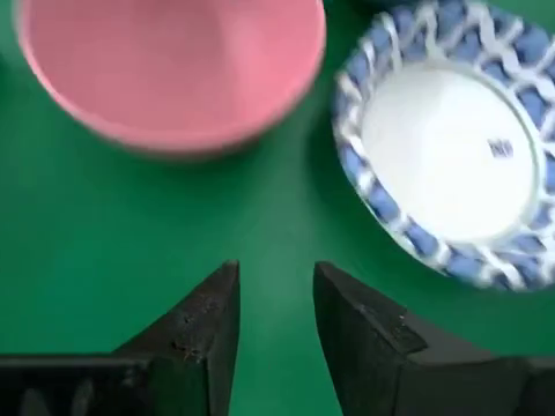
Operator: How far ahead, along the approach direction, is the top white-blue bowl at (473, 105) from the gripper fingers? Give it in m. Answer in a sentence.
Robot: The forward offset of the top white-blue bowl at (473, 105) from the gripper's fingertips along the approach axis is 0.182 m.
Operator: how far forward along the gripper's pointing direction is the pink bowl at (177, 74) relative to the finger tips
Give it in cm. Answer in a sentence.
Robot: The approach-axis offset between the TCP and the pink bowl at (177, 74) is 16.3 cm.
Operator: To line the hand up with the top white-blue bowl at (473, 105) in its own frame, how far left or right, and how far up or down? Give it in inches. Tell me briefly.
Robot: You'd move 6.1 in to the right and 1.4 in up.
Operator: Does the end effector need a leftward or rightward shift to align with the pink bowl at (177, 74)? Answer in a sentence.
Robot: The lateral correction needed for the pink bowl at (177, 74) is to the left.
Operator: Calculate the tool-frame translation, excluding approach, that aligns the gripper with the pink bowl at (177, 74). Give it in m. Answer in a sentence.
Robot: It's 0.054 m to the left and 0.057 m up in the gripper's frame.
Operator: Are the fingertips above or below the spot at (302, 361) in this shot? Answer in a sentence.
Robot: In the shot, the fingertips are above the spot at (302, 361).
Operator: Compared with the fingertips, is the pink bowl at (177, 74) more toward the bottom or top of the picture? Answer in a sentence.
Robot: The pink bowl at (177, 74) is nearer the top of the picture than the fingertips.
